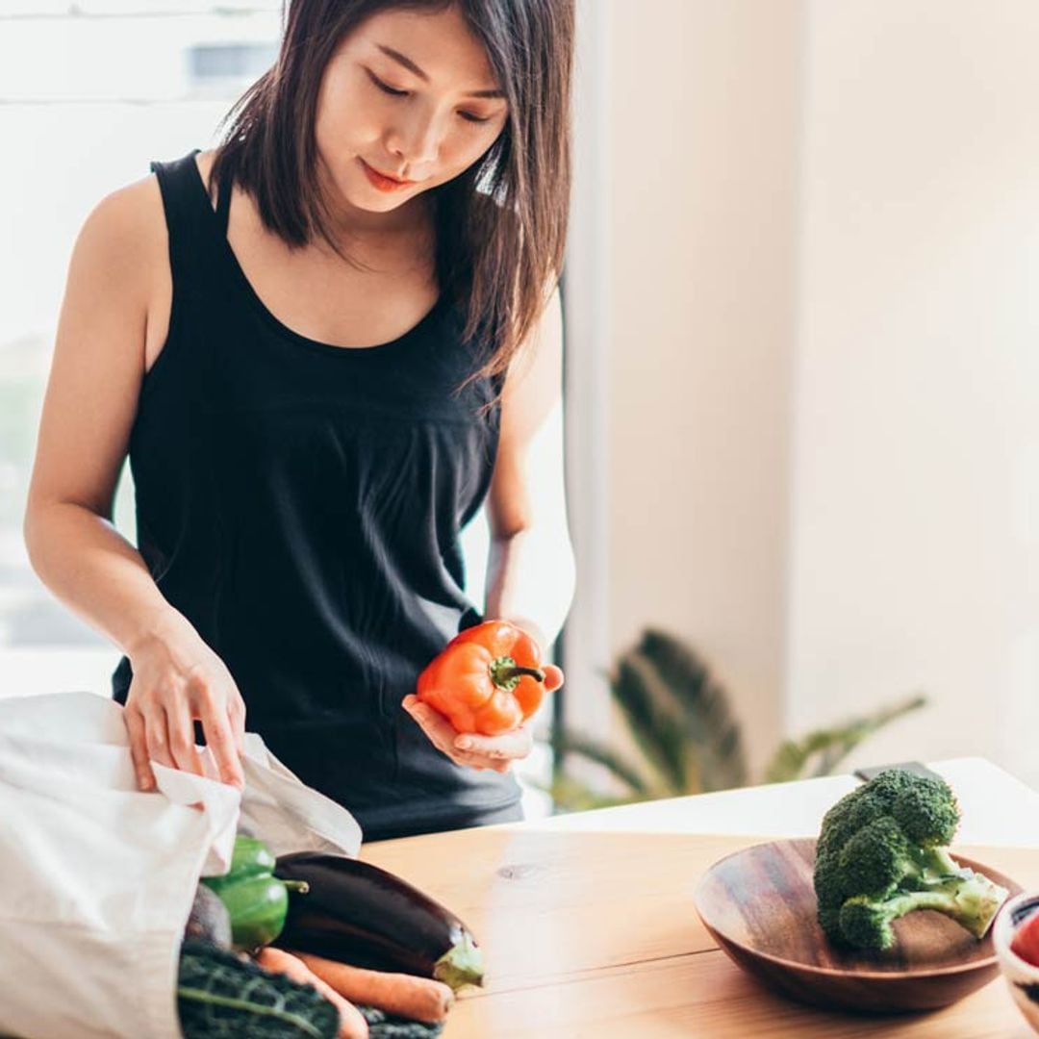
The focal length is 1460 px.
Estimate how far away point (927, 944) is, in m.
1.131
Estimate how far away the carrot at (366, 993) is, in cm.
106.9
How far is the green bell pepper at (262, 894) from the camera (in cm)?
107.6
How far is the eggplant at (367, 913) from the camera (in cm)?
112.1
